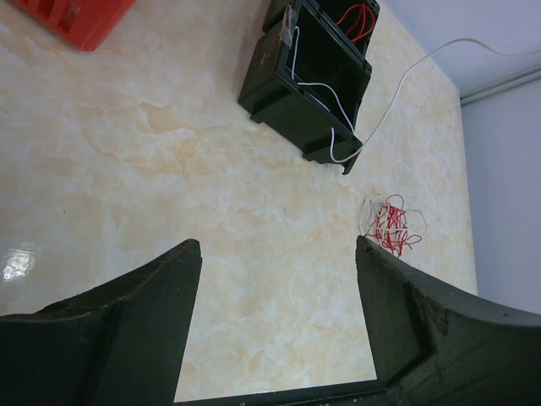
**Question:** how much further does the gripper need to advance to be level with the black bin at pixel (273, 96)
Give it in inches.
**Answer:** 8.8 in

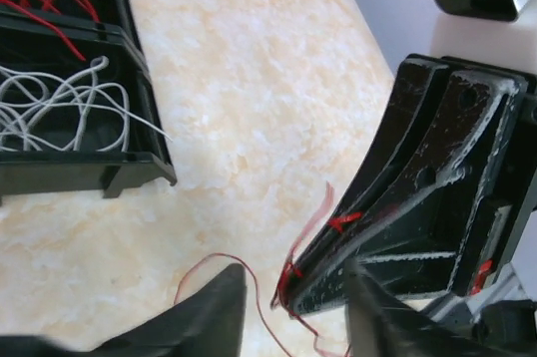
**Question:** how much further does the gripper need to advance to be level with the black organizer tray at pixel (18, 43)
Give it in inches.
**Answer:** 8.5 in

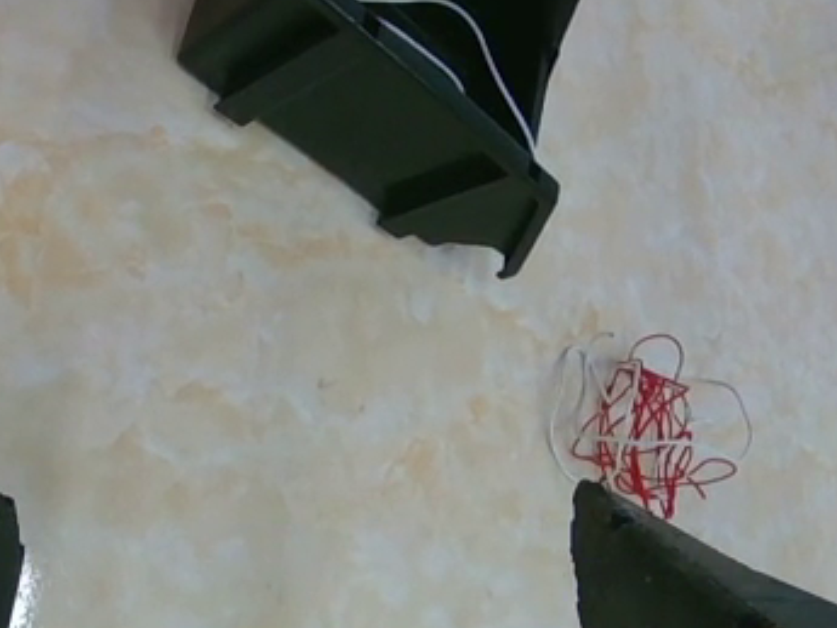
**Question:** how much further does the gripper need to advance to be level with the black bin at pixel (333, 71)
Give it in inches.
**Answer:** 8.1 in

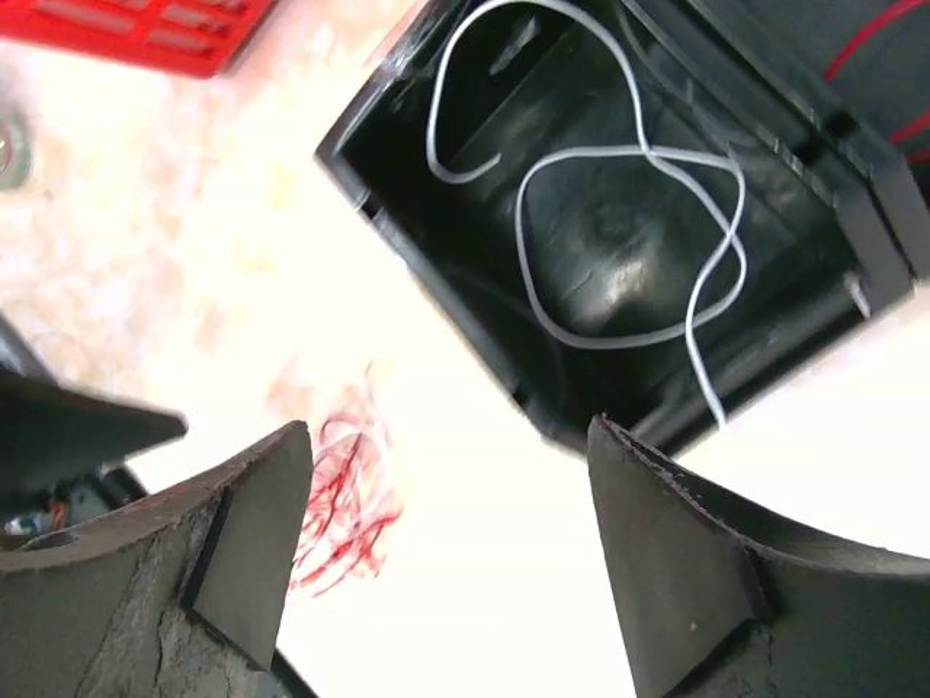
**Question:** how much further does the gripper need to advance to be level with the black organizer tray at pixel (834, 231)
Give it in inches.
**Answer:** 2.3 in

